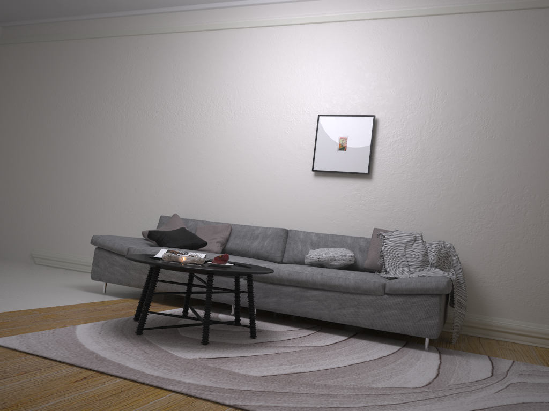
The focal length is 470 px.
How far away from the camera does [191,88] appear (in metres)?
5.40

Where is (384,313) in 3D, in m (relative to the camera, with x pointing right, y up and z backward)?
(0.62, -0.74, -3.24)

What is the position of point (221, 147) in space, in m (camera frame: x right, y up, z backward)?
(-0.78, 0.64, -5.18)

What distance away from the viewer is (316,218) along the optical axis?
4704 millimetres

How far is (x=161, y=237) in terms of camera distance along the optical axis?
431 cm

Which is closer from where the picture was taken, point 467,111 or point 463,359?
point 463,359

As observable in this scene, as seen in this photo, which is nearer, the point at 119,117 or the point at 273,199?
the point at 273,199

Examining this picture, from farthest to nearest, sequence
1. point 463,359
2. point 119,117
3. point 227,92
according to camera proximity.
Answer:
point 119,117
point 227,92
point 463,359

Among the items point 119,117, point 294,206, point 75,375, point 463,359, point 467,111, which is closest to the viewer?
point 75,375

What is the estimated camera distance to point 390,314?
127 inches

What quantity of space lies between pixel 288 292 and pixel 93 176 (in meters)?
3.46

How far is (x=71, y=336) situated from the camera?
2.51 m

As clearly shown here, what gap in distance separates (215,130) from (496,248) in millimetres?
3092

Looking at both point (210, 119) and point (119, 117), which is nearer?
point (210, 119)

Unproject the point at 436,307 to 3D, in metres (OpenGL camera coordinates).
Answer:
(0.94, -0.67, -3.13)

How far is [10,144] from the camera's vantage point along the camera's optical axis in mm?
6347

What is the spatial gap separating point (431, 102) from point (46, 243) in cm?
485

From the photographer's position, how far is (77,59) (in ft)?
19.9

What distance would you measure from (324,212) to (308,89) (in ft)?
4.23

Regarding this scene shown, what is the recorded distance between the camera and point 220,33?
534cm

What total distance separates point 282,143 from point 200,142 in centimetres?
98

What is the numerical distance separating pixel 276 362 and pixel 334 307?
3.22 feet

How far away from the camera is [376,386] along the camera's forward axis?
7.30 feet
